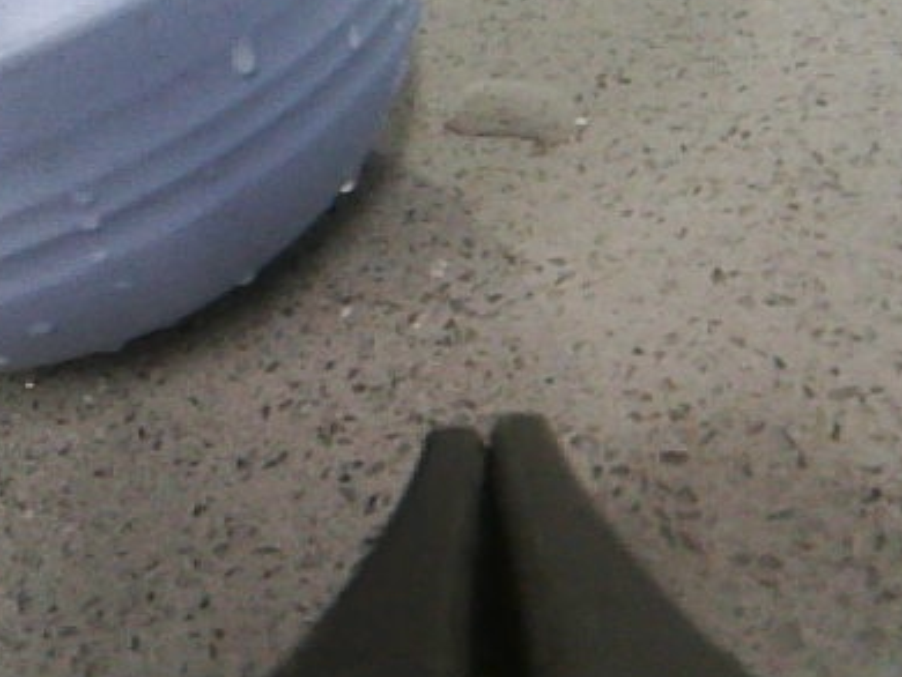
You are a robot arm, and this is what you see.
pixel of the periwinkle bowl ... <68, 38>
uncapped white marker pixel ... not in view
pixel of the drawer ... not in this picture
